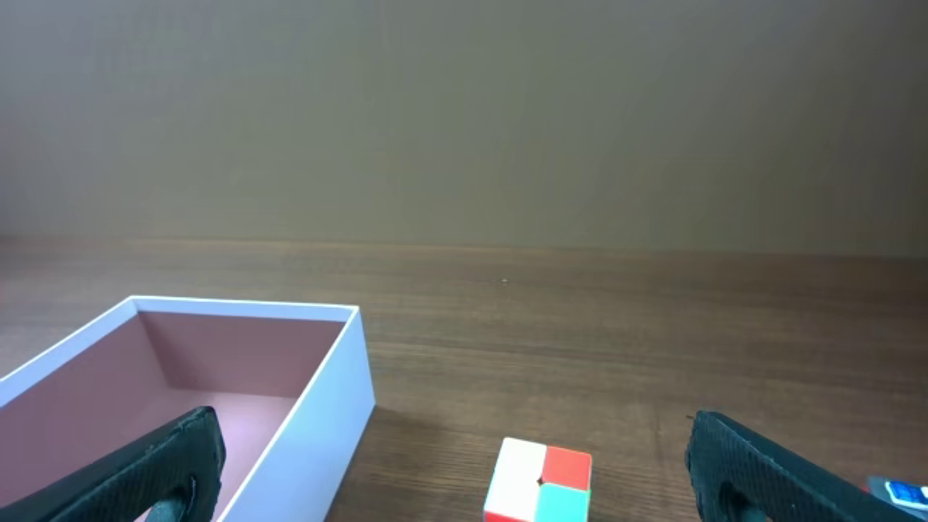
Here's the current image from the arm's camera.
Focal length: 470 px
Question: camera to the multicoloured cube distance pls
Answer: about 24.5 centimetres

Question: How far laterally do the gripper fingers have to travel to be aligned with the multicoloured cube?
Answer: right: 4.2 centimetres

